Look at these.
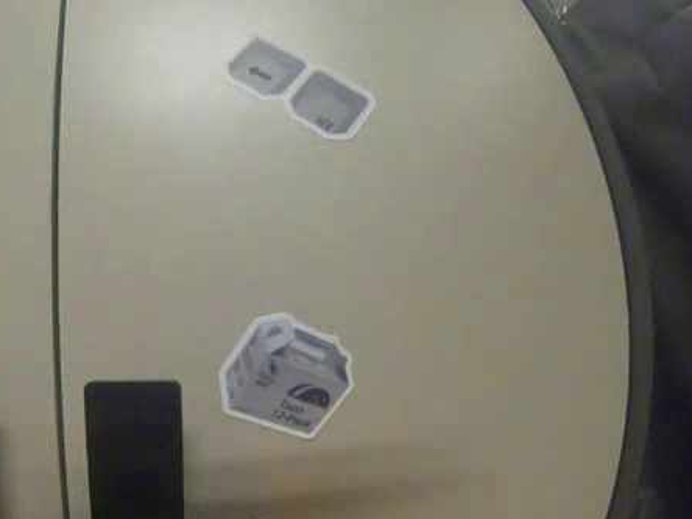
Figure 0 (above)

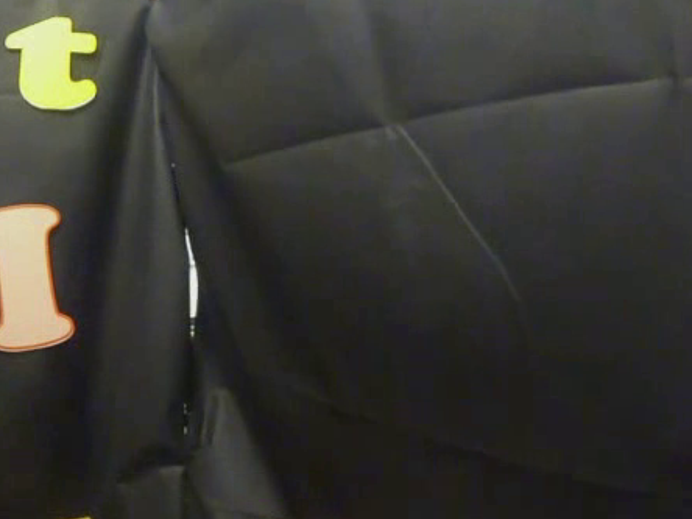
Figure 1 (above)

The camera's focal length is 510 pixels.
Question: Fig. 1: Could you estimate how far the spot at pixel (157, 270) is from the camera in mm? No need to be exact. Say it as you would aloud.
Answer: nine hundred eighty-five millimetres

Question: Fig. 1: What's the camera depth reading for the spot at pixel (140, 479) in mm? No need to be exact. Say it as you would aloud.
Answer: nine hundred twenty-three millimetres

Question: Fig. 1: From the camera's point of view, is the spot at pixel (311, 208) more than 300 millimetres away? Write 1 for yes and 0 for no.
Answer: 1

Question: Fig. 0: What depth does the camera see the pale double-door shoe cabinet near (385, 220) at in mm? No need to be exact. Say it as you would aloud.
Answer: one hundred ninety-five millimetres

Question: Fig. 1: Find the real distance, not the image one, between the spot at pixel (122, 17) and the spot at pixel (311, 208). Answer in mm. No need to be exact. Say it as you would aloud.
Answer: eight hundred thirty-five millimetres

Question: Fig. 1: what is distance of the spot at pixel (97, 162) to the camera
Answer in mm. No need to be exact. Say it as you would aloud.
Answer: nine hundred thirty-seven millimetres

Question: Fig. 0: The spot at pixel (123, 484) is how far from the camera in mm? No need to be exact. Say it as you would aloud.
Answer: one hundred twenty-two millimetres

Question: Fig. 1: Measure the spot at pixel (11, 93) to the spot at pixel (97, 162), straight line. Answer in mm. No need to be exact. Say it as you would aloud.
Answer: two hundred fifty-eight millimetres

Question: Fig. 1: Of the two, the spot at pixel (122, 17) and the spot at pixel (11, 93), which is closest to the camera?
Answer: the spot at pixel (11, 93)

